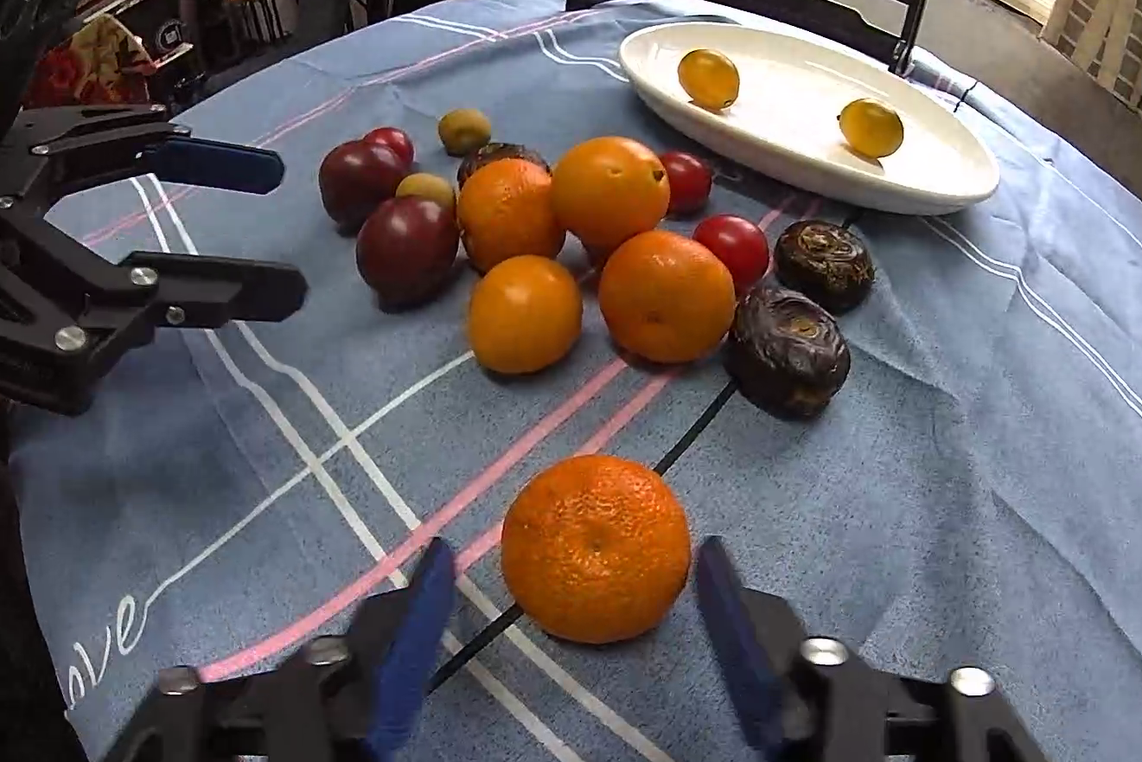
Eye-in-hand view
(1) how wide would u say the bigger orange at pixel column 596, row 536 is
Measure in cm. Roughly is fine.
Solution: 4 cm
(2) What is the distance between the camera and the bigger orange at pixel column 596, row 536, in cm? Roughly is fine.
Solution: 11 cm
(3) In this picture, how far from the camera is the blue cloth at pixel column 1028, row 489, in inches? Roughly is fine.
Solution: 6 in
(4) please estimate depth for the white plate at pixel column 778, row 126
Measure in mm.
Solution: 276 mm
